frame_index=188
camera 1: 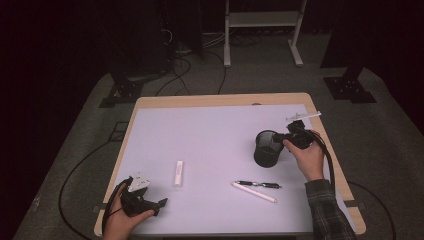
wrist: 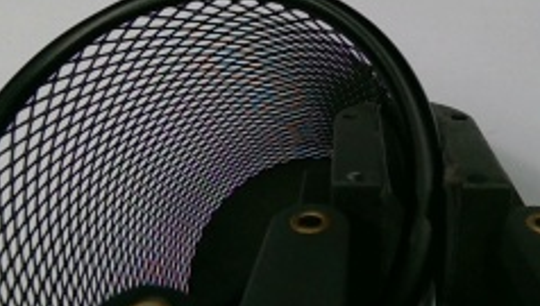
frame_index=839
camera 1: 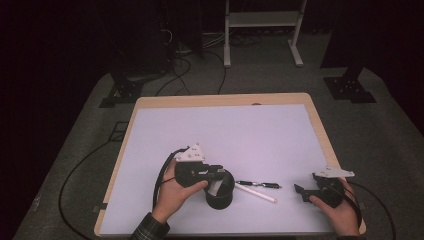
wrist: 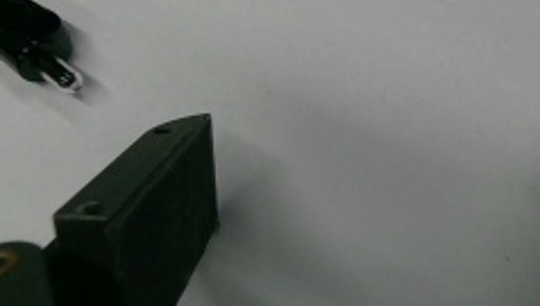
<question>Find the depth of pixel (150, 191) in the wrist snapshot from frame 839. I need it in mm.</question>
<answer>approximately 68 millimeters</answer>
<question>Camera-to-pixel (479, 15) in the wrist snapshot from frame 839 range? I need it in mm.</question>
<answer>approximately 119 millimeters</answer>
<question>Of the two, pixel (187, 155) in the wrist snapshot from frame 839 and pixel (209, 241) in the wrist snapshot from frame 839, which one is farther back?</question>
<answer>pixel (209, 241) in the wrist snapshot from frame 839</answer>
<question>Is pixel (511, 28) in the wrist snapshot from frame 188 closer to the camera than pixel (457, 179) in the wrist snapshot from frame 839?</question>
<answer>no</answer>
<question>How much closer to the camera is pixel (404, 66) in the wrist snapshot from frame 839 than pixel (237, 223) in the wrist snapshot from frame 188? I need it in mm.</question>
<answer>83 millimeters</answer>
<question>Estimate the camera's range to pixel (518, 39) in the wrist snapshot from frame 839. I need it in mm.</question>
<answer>approximately 114 millimeters</answer>
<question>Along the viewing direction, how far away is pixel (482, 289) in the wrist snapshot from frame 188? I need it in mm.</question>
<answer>approximately 74 millimeters</answer>
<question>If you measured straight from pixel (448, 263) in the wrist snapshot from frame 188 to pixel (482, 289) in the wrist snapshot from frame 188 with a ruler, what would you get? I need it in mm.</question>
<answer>approximately 6 millimeters</answer>
